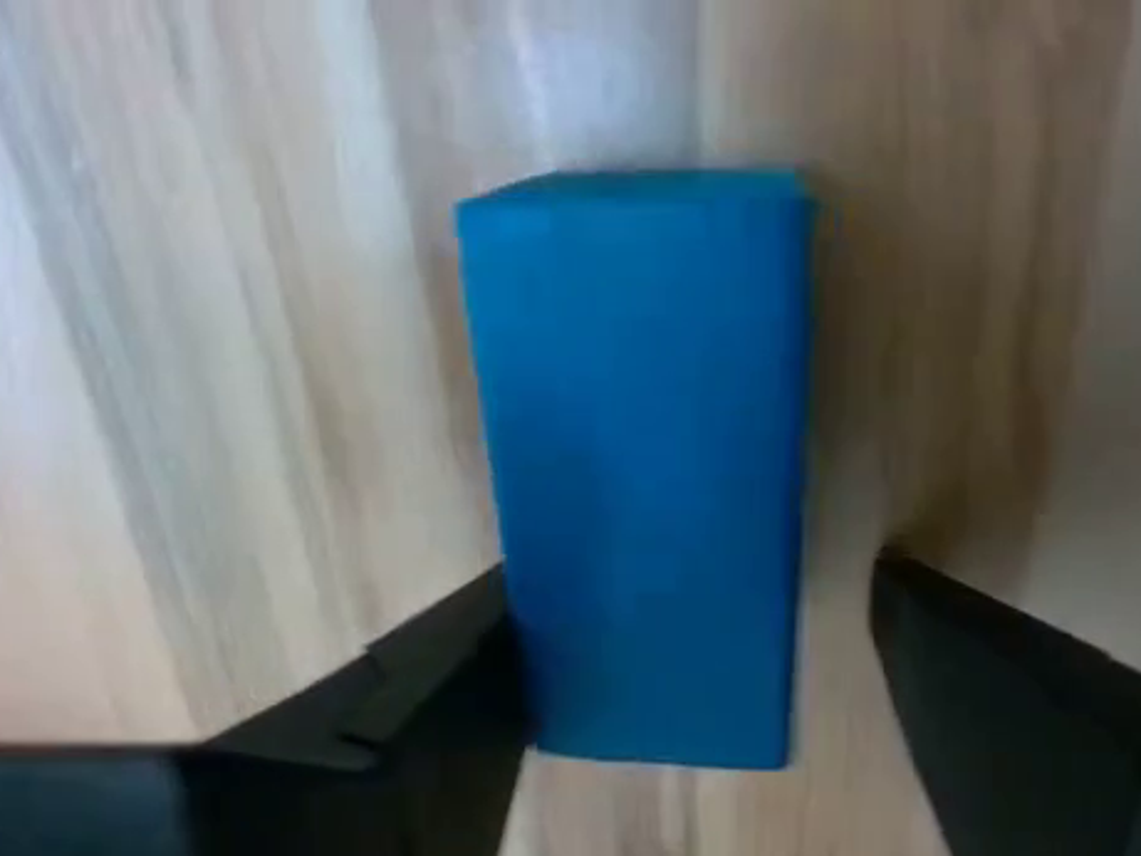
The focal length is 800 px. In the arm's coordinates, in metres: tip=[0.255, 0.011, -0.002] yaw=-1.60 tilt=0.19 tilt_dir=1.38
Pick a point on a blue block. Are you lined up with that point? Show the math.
Blue block: at (642, 446)
Where the gripper would land: (717, 592)
Offset right in the picture ≈ -0.004 m
Offset up in the picture ≈ 0.030 m
Picture right, in the arm's axes = (cos(yaw), sin(yaw)) = (cos(-1.60), sin(-1.60)) = (-0.029, -1.000)
Picture up, in the arm's axes = (-sin(yaw), cos(yaw)) = (1.000, -0.029)
Move = offset right × picture right + offset up × picture up = -0.004 × (-0.029, -1.000) + 0.030 × (1.000, -0.029) = (0.030, 0.003) m
Goal = tip + move = (0.255, 0.011) + (0.030, 0.003) = (0.285, 0.014) m
Distance to move = √(0.030² + 0.003²) = 0.030 m
Lined up (within 0.02 m)? 0.030 ≥ 0.02, so no
